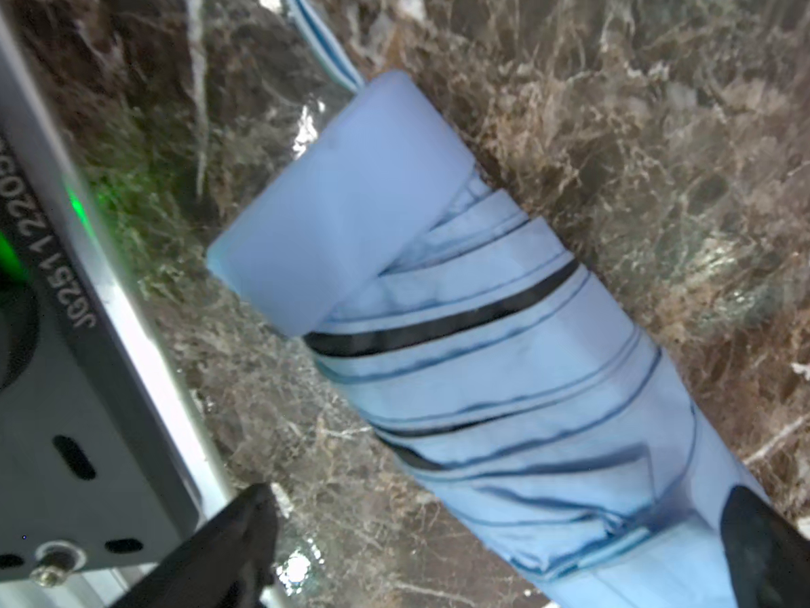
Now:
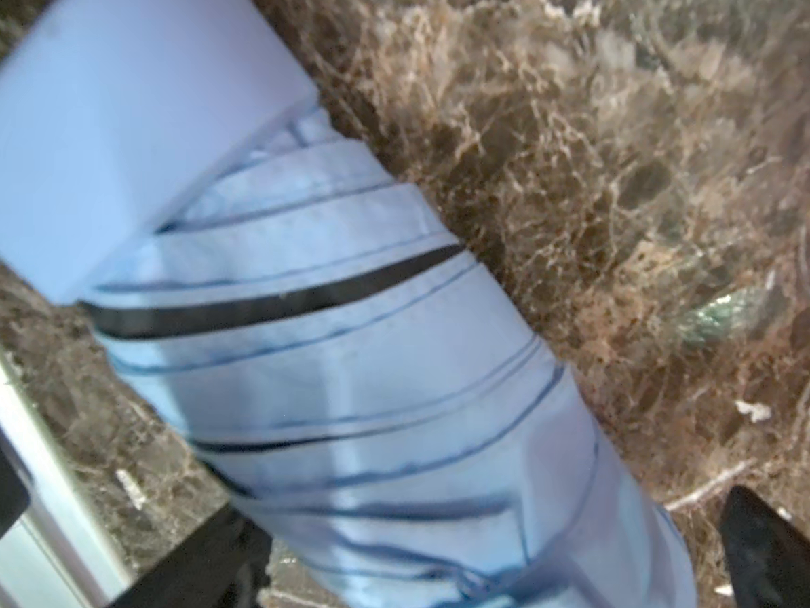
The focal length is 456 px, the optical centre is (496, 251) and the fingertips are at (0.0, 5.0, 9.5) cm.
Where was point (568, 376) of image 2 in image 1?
[665, 353]
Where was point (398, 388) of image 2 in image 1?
[555, 371]
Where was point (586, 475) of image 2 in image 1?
[691, 429]
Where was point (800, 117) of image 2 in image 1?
out of view
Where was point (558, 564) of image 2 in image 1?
[679, 500]
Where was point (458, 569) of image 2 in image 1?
[602, 512]
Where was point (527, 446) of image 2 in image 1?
[649, 407]
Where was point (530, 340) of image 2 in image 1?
[635, 327]
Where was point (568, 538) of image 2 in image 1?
[685, 478]
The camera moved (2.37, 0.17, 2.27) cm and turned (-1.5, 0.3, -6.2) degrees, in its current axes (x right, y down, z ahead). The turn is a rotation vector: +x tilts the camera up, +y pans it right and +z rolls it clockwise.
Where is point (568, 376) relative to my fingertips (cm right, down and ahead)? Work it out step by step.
Match in image 1: (665, 353)
Lens distortion: small
With the camera's turn undone = (665, 353) rotated by (1.5, -0.3, 6.2) degrees = (650, 358)
Shift in x = 650 - 568 = 82 px
Pixels from centre = 650 - 496 = 154 px
Depth = (focal length * move right - pixels from centre * move ahead) / shift = (456 * 2.37 - 154 * 2.27) / 82 = (1080.72 - 349.58) / 82 = 731.14 / 82 = 8.9 cm
Right of the camera = (x - centre x) * depth / focal length = (568 - 496) * 8.9 / 456 = 1.4 cm
Down from the camera = (y - centre y) * depth / focal length = (376 - 251) * 8.9 / 456 = 2.4 cm
From the fingertips = (right, down, depth) - fingertips = (1.4, 2.4, 8.9) - (0.0, 5.0, 9.5) = (1.4, -2.6, -0.6) cm
Between the fingers? no
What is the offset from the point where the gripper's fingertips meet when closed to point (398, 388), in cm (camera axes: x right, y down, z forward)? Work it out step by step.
Match in image 1: (555, 371)
Lens distortion: small
With the camera's turn undone = (555, 371) rotated by (1.5, -0.3, 6.2) degrees = (540, 364)
Shift in x = 540 - 398 = 142 px
Pixels from centre = 540 - 496 = 44 px
Depth = (focal length * move right - pixels from centre * move ahead) / shift = (456 * 2.37 - 44 * 2.27) / 142 = (1080.72 - 99.88) / 142 = 980.84 / 142 = 6.9 cm
Right of the camera ≈ -1.5 cm
Down from the camera ≈ 1.9 cm
From the fingertips = (right, down, depth) - fingertips = (-1.5, 1.9, 6.9) - (0.0, 5.0, 9.5) = (-1.5, -3.1, -2.6) cm
Between the fingers? no
